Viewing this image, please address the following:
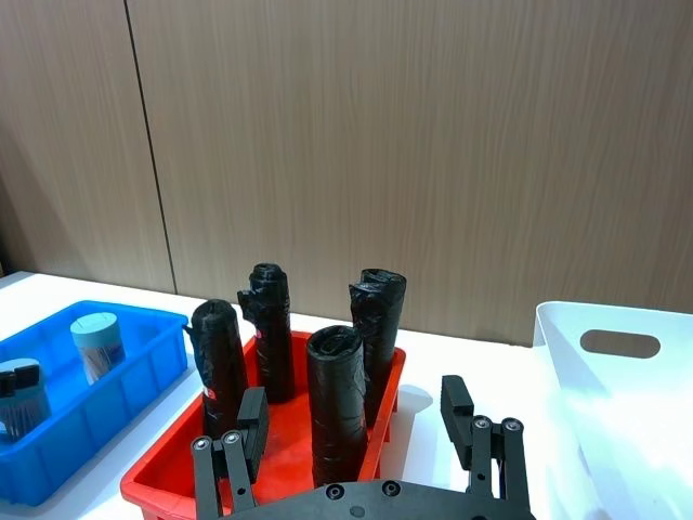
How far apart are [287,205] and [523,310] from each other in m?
0.364

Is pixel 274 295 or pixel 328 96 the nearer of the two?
pixel 274 295

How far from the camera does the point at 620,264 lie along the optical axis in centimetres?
51.9

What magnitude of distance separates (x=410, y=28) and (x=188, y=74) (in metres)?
0.320

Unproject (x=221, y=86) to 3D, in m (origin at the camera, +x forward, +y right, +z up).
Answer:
(0.599, -0.174, 0.247)

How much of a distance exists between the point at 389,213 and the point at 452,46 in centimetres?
21.8

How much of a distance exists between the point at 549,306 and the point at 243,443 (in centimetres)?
41.7

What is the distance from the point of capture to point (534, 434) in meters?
0.440

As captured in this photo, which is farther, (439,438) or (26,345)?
(26,345)

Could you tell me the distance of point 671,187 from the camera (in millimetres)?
474

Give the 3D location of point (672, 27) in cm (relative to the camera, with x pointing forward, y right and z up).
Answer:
(42.5, 32.9, 23.4)

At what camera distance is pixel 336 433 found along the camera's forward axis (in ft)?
1.062

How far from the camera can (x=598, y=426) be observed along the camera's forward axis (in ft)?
1.479

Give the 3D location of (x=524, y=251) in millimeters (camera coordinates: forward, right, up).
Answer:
(550, 232, 11)

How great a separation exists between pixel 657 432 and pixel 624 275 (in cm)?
18.2

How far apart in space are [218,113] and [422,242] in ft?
1.140

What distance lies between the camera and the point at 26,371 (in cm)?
37.9

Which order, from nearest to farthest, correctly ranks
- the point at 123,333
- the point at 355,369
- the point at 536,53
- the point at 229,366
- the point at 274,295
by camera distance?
the point at 355,369, the point at 229,366, the point at 274,295, the point at 536,53, the point at 123,333

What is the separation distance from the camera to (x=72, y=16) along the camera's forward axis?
0.627m

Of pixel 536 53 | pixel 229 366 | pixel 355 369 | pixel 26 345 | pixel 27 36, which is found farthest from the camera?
pixel 27 36

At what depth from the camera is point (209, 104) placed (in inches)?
24.20

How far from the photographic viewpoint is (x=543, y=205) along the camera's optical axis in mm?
523
